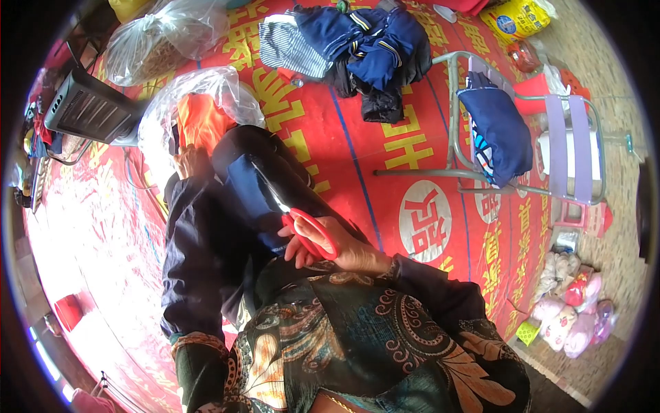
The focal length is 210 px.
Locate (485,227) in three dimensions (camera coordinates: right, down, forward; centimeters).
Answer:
(96.1, 11.4, 107.9)

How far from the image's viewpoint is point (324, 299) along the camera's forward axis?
0.826 ft

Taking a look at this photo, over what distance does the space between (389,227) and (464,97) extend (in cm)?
63.1

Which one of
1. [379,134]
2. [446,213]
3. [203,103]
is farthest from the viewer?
[446,213]

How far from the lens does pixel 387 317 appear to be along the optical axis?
211 mm

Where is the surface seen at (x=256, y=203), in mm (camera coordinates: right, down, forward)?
(-118, -10, 309)

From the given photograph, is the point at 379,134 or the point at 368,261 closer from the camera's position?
the point at 368,261

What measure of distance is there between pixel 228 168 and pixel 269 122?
0.53 metres

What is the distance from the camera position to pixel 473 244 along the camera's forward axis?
3.487 ft

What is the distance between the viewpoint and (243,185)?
12.05 inches

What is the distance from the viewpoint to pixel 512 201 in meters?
1.14

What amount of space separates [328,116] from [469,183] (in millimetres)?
814

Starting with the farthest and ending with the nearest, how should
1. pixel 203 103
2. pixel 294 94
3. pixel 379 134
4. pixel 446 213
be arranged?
1. pixel 446 213
2. pixel 379 134
3. pixel 294 94
4. pixel 203 103

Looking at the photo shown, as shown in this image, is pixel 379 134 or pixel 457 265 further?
pixel 457 265

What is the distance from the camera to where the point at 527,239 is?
1.24 meters

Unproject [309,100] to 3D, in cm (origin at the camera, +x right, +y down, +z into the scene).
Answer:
(-9.8, -44.1, 77.2)

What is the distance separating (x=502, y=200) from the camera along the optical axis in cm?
108.5

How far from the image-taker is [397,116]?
0.78 m

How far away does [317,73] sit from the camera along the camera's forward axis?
2.043ft

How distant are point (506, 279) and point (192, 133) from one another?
216.3 centimetres

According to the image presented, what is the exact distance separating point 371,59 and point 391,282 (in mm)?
598

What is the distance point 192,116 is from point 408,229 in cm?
100.8

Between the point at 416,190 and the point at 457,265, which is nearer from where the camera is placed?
the point at 416,190
